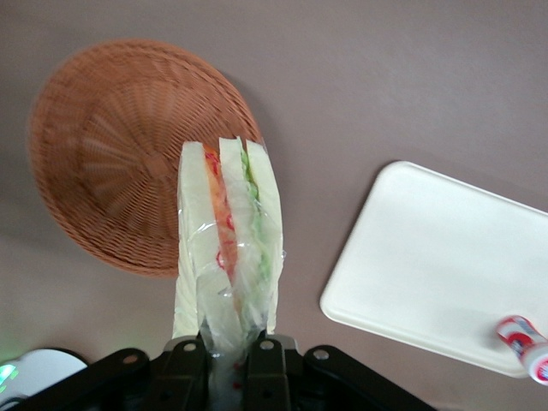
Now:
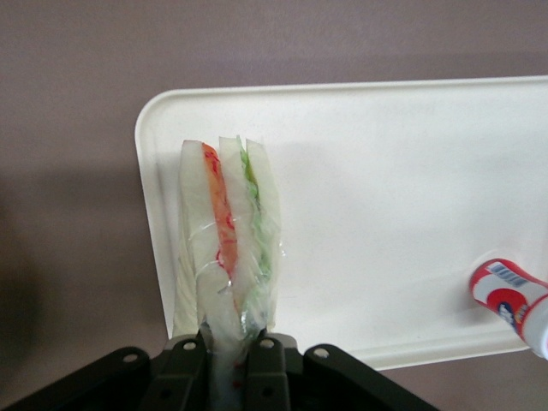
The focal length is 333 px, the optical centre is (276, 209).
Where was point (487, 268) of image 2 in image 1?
[513, 318]
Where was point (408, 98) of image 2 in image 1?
[517, 211]
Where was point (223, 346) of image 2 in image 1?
moved
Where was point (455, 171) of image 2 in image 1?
[522, 258]
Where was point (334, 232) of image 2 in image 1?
[442, 263]
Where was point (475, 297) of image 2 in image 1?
[499, 332]
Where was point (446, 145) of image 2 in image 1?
[524, 243]
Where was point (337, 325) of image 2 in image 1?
[415, 315]
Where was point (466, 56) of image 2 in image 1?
out of view
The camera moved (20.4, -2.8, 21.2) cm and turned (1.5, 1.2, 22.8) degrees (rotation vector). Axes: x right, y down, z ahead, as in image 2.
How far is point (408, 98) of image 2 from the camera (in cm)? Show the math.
Same point in image 1: (517, 211)
Lens distortion: small
With the camera's turn undone = (517, 211) rotated by (-1.5, -1.2, -22.8) degrees = (490, 129)
Disparity in x = 490 − 408 = 82 px
Pixels from centre = 490 − 276 = 214 px
Depth = (focal length × move right − pixels from centre × move ahead) ÷ disparity = (333 × 20.4 − 214 × 21.2) ÷ 82 = (6793.2 − 4536.8) ÷ 82 = 2256.4 ÷ 82 = 27.5 cm
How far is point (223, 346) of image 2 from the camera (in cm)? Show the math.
Same point in image 1: it moved, so can't triangulate
Estimated depth ≈ 13.1 cm
